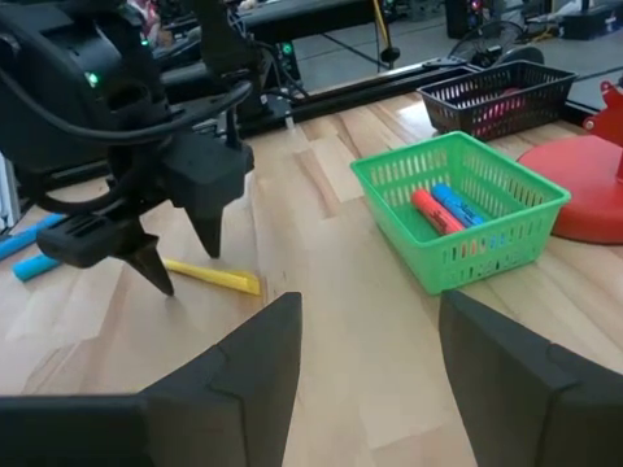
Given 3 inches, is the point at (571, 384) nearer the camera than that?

Yep

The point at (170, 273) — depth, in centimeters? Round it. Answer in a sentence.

The depth of the point at (170, 273) is 41 centimeters.

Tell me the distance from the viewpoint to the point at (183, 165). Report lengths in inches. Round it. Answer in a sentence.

The point at (183, 165) lies at roughly 12 inches from the camera.

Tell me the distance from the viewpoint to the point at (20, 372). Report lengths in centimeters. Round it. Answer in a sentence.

Looking through the camera, the point at (20, 372) is about 34 centimeters away.

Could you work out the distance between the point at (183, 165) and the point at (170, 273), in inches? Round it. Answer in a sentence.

The point at (183, 165) and the point at (170, 273) sit about 6 inches from each other.

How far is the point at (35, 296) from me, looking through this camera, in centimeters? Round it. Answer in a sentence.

In this image, the depth of the point at (35, 296) is roughly 43 centimeters.

